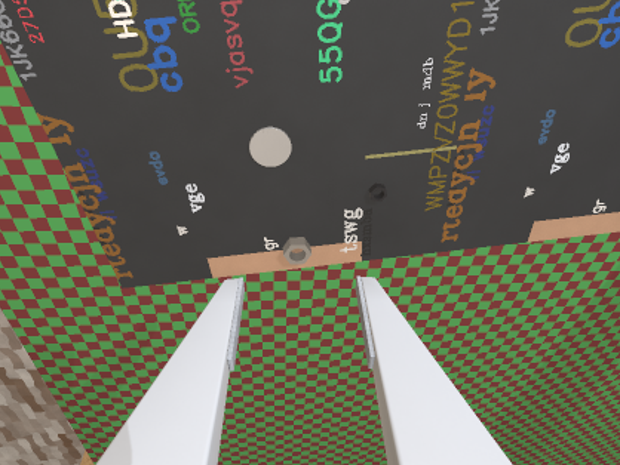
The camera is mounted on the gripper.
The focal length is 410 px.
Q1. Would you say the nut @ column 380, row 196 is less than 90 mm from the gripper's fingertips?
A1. nope

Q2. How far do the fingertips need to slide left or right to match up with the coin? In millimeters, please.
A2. Should be 15 mm left.

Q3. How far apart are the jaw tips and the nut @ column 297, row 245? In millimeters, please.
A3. 121 mm in a straight line.

